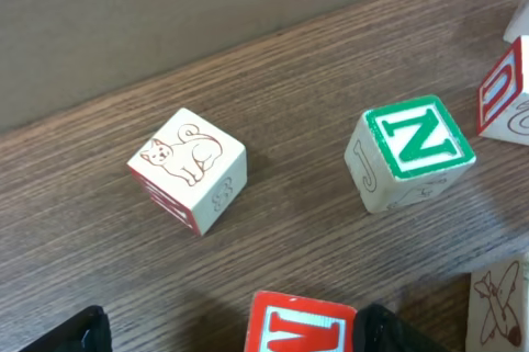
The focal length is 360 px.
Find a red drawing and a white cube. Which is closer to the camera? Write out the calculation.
Red drawing: at (187, 158), depth ≈ 12.5 cm
White cube: at (528, 297), depth ≈ 10.0 cm
Comparison: 10.0 < 12.5
Closer to the camera: white cube
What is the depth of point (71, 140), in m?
0.17
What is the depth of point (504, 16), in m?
0.19
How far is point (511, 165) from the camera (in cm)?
14.9
